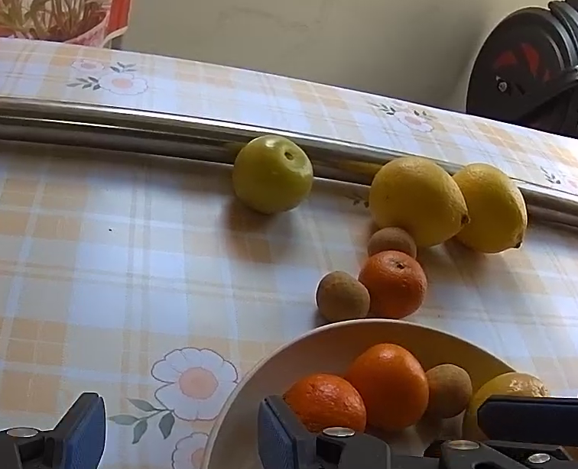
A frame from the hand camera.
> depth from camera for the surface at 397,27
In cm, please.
About 153.2cm.
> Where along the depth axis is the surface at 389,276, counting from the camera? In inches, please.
About 11.9in.
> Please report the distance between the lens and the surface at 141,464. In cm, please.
About 20.6cm.
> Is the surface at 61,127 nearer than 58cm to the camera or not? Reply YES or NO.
YES.
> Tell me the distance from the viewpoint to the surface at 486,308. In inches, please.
About 13.8in.
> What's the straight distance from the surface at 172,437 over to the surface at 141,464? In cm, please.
About 1.9cm.
